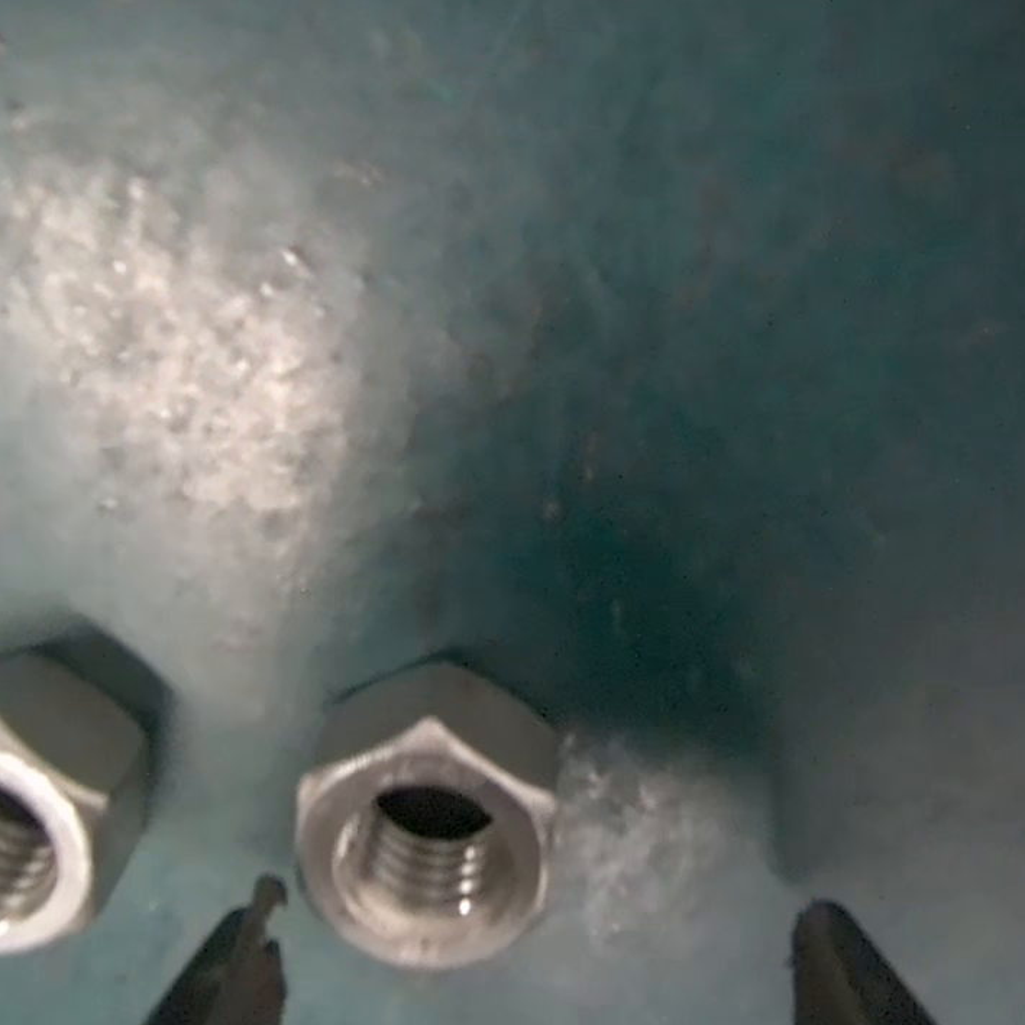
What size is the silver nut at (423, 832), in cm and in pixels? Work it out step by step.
True span: about 2.9 cm
Edge pixels: (412, 968), (437, 663)
Span in pixels = sqrt((437 - 412)^2 + (968 - 663)^2) = 306 px
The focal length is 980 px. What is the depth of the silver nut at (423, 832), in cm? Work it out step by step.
Distance = focal length * true span / span in pixels = 980 * 2.9 / 306 = 9.3 cm
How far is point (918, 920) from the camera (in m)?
0.108
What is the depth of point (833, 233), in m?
0.087
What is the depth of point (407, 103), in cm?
8.5
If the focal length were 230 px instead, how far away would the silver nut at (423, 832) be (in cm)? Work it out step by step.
Distance = focal length * true span / span in pixels = 230 * 2.9 / 306 = 2.2 cm
